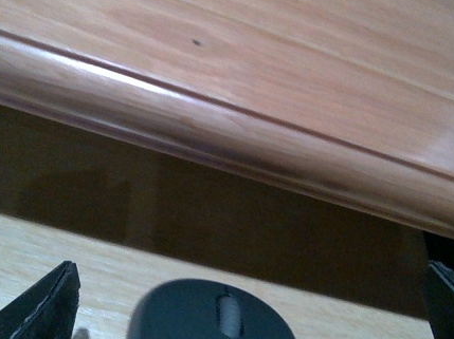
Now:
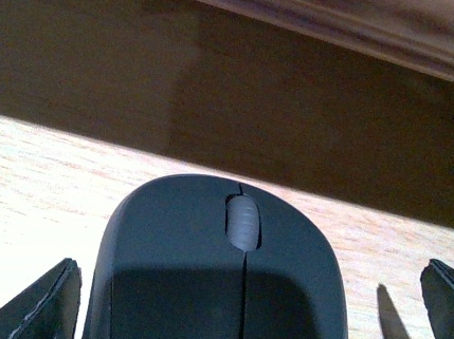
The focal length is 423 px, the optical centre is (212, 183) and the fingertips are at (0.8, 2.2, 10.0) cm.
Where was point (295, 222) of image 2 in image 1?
[267, 315]
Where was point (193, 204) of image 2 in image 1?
[194, 303]
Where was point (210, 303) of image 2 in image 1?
out of view
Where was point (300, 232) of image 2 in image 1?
[271, 323]
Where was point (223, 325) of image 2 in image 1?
out of view
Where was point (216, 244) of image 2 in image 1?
[212, 334]
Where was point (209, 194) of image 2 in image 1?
[203, 296]
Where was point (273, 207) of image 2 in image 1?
[251, 304]
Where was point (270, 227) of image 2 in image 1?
[249, 320]
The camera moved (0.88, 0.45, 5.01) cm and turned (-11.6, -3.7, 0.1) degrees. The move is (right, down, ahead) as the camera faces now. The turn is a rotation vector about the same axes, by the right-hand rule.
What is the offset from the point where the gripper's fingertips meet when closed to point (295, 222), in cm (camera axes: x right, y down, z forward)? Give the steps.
Same point in image 1: (267, 315)
Lens distortion: small
Corrected for the turn = (267, 315) rotated by (11.6, 3.7, -0.1) degrees = (292, 226)
Disparity in y = 226 − 222 = 4 px, too small to triangulate
Estimated depth ≈ 10.7 cm
Right of the camera = (x − centre x) × depth ÷ focal length = (295 − 212) × 10.7 ÷ 423 = 2.1 cm
Down from the camera = (y − centre y) × depth ÷ focal length = (222 − 183) × 10.7 ÷ 423 = 1.0 cm
From the fingertips = (right, down, depth) − fingertips = (2.1, 1.0, 10.7) − (0.8, 2.2, 10.0) = (1.3, -1.2, 0.7) cm
Is that point where the fingertips would close? maybe
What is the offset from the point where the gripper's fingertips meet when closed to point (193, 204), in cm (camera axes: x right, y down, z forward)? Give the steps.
Same point in image 1: (194, 303)
Lens distortion: small
Corrected for the turn = (194, 303) rotated by (11.6, 3.7, -0.1) degrees = (222, 214)
Disparity in x = 222 − 193 = 29 px
Pixels from centre = 222 − 212 = 10 px
Depth = (focal length × move right − pixels from centre × move ahead) ÷ disparity = (423 × 0.88 − 10 × 5.01) ÷ 29 = (372.24 − 50.1) ÷ 29 = 322.14 ÷ 29 = 11.1 cm
Right of the camera = (x − centre x) × depth ÷ focal length = (193 − 212) × 11.1 ÷ 423 = -0.5 cm
Down from the camera = (y − centre y) × depth ÷ focal length = (204 − 183) × 11.1 ÷ 423 = 0.6 cm
From the fingertips = (right, down, depth) − fingertips = (-0.5, 0.6, 11.1) − (0.8, 2.2, 10.0) = (-1.3, -1.6, 1.1) cm
Is that point where the fingertips would close? no
